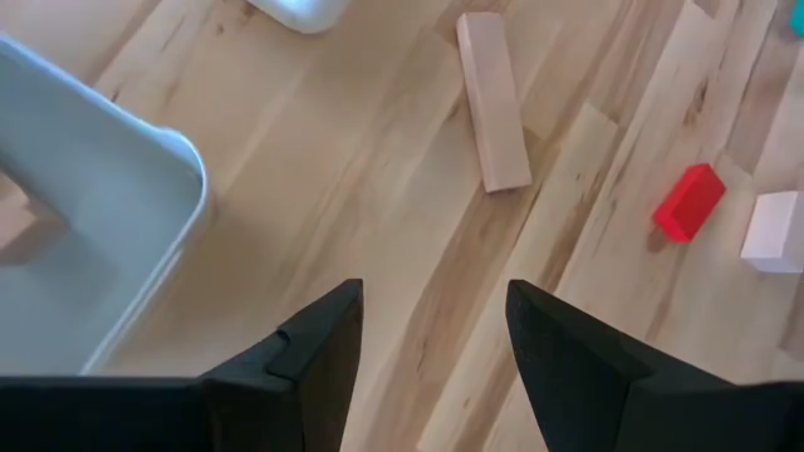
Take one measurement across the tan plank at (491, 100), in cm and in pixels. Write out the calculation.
Actual size ≈ 3.2 cm
Endpoints: (470, 104), (515, 96)
Size in the image = √((515 − 470)² + (104 − 96)²) = 46 px
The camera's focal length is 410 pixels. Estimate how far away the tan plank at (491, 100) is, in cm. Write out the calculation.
Depth = focal length × actual size / size in the image = 410 × 3.2 / 46 = 28.5 cm
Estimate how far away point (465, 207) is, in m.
0.28
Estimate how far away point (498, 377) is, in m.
0.28
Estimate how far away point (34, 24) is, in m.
0.21
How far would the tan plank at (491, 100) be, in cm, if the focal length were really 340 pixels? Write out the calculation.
Depth = focal length × actual size / size in the image = 340 × 3.2 / 46 = 23.7 cm
